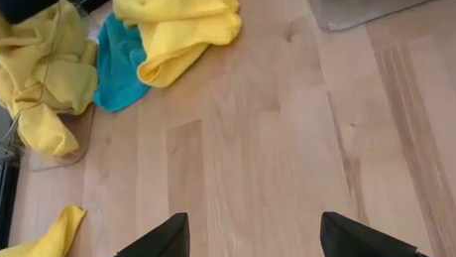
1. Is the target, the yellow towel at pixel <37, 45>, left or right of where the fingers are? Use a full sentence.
In the photo, the yellow towel at pixel <37, 45> is found to the left of the gripper.
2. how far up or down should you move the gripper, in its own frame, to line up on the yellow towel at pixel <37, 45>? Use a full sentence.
The up/down move of the end effector in its own frame that lines it up with the yellow towel at pixel <37, 45> is 7.5cm up.
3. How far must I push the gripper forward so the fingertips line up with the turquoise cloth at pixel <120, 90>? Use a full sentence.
To be level with the turquoise cloth at pixel <120, 90>, the gripper must still advance 35.7cm.
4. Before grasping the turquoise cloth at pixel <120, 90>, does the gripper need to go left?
yes
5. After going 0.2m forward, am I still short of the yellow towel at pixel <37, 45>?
yes
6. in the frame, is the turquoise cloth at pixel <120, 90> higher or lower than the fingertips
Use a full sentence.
The turquoise cloth at pixel <120, 90> is higher in the frame.
